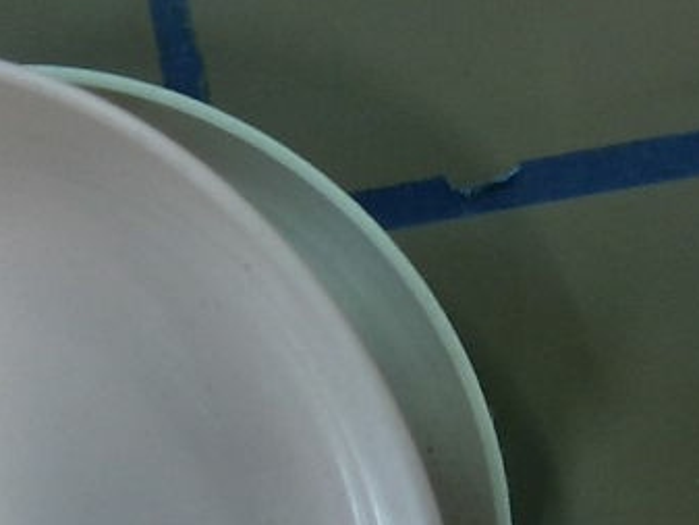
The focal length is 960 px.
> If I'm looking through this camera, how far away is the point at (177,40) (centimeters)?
22.1 cm.
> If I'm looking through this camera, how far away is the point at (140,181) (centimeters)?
16.5 cm.
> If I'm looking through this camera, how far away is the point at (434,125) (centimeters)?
21.6 cm.
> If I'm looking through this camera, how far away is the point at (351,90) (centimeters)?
21.7 cm.
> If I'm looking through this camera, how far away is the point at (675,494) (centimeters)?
21.4 cm.
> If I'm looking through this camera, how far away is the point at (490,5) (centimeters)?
21.4 cm.
